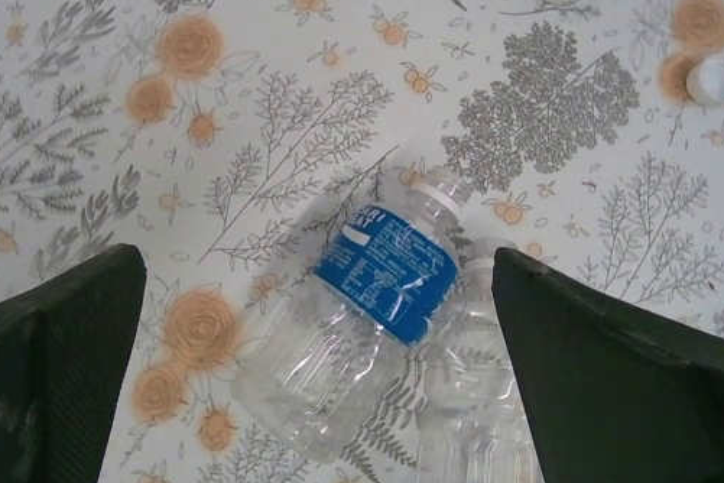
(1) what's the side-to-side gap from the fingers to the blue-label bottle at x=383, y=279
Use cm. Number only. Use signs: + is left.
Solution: -3
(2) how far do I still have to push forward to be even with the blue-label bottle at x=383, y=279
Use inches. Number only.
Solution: 2
